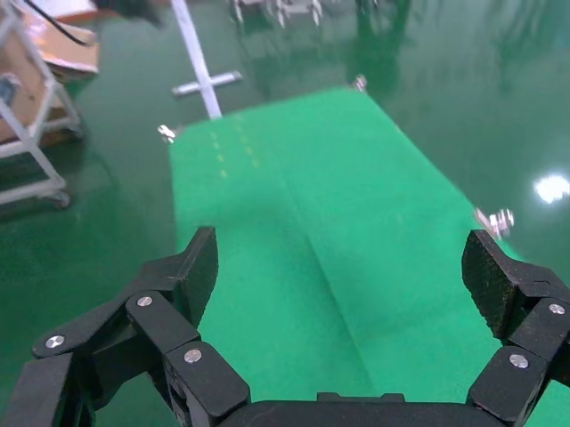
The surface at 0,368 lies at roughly 56.3 inches from the camera.
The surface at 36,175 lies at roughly 86.2 inches from the camera.
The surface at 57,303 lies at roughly 62.1 inches from the camera.
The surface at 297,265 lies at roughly 30.5 inches from the camera.
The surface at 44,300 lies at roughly 63.4 inches from the camera.
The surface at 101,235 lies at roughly 70.8 inches from the camera.
